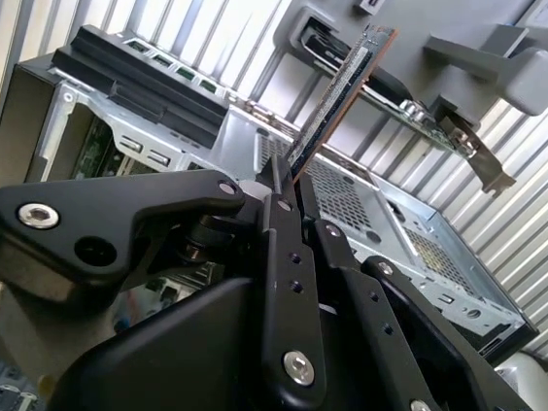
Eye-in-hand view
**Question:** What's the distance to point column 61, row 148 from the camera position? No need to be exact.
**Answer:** About 21 centimetres.

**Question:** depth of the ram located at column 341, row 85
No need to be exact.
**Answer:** About 14 centimetres.

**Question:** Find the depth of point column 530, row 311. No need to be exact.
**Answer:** About 50 centimetres.

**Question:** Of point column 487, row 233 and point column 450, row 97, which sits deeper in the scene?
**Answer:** Point column 487, row 233.

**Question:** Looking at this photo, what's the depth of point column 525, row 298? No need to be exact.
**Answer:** About 49 centimetres.

